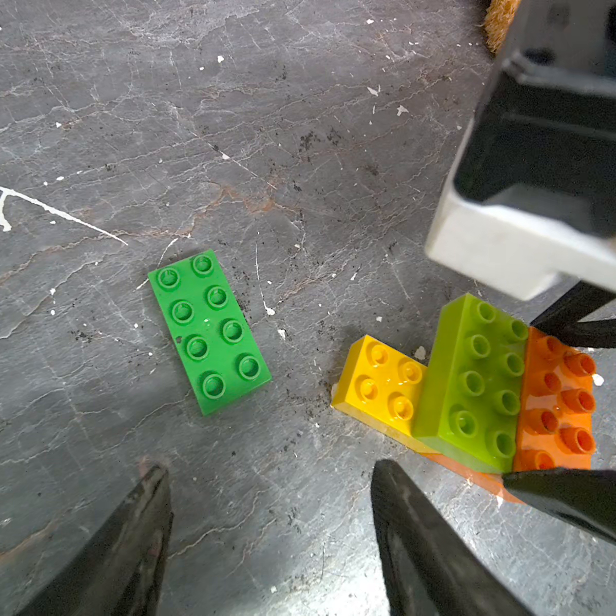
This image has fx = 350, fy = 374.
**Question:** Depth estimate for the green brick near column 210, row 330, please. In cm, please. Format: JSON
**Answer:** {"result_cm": 15.0}

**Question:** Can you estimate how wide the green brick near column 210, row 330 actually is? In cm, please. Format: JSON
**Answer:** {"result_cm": 3.2}

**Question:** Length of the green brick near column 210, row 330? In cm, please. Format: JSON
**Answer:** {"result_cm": 6.3}

